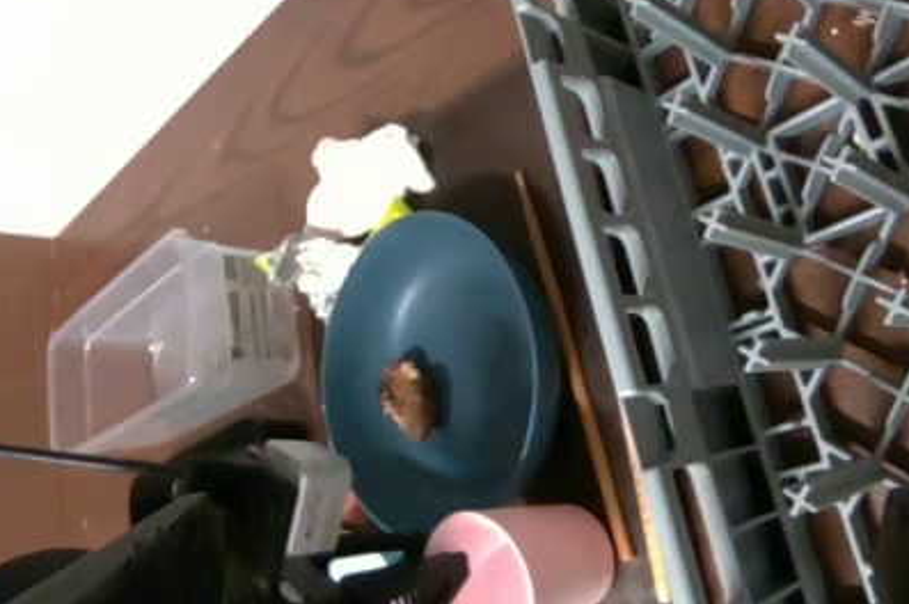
Q1. I need the approach-axis distance from the fingertips to the blue bowl at (438, 305). (in cm) Roughly is fine.
A1. 39

Q2. Is the blue bowl at (438, 305) sitting left or right of the fingertips?
A2. left

